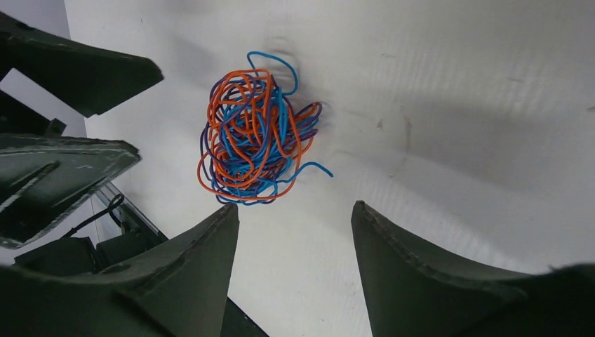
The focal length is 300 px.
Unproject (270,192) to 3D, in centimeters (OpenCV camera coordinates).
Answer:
(-1.8, 2.0, 23.9)

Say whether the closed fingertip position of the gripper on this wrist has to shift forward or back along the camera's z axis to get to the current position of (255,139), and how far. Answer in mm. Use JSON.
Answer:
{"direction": "forward", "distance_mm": 41}

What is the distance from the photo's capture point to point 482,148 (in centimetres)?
14.1

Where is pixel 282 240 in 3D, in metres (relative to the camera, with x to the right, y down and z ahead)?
(-0.010, 0.061, 0.253)

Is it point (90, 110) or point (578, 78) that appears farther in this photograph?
point (90, 110)

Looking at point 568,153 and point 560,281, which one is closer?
point 560,281

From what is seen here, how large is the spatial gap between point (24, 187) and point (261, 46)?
164 mm

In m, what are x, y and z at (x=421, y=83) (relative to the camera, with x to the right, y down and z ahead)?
(0.065, -0.043, 0.152)

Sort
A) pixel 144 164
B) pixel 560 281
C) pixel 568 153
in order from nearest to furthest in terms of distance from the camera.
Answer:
pixel 560 281
pixel 568 153
pixel 144 164

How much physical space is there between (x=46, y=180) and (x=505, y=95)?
224mm

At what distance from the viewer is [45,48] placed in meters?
0.190

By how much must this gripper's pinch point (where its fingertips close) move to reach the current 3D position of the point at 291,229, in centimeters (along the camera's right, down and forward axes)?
(-0.1, 3.2, 9.3)

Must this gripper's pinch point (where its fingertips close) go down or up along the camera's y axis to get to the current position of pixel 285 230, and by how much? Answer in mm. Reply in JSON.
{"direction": "down", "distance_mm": 34}

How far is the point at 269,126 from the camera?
0.592 ft

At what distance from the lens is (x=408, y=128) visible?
0.531 ft

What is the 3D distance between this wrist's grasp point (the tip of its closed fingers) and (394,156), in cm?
6.7

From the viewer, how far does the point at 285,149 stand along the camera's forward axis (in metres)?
0.193

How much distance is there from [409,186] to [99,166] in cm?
16.7

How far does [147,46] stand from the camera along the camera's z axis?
32.9cm

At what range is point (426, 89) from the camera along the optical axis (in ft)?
0.498

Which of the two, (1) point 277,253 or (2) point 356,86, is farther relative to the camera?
(1) point 277,253

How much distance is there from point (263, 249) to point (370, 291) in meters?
0.174

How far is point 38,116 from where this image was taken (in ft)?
0.711

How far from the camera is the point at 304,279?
0.806ft

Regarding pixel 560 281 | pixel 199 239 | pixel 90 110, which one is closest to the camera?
pixel 560 281

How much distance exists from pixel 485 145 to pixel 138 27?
0.352 metres

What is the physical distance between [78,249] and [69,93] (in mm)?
323
